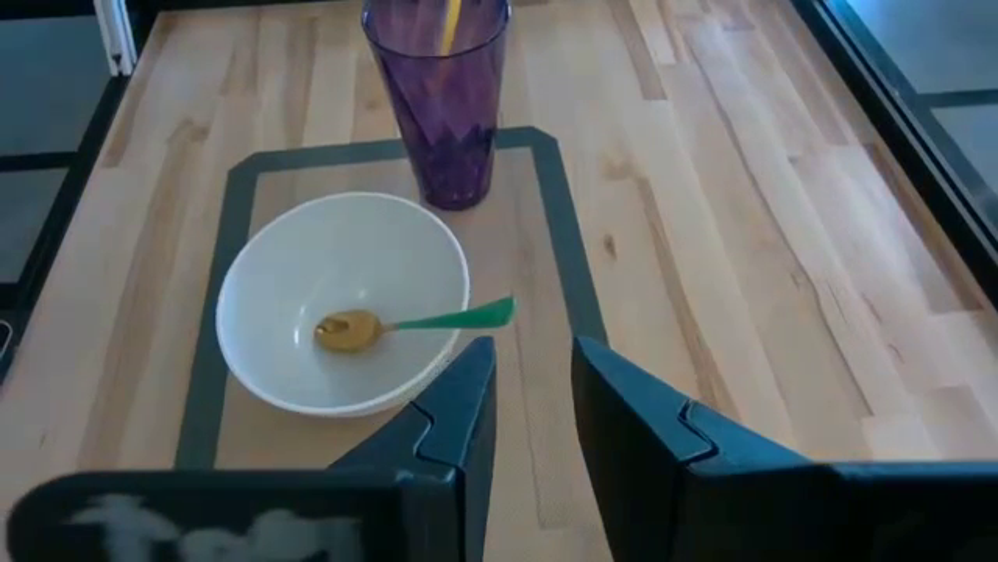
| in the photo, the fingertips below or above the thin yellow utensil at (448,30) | below |
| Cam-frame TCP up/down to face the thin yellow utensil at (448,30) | up |
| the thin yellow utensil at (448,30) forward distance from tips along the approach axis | 28.8cm |
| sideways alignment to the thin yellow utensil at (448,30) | 4.4cm to the left |
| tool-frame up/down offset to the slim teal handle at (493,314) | 5.7cm down |
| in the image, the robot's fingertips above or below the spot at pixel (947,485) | above |
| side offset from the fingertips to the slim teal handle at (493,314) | 1.2cm to the left |
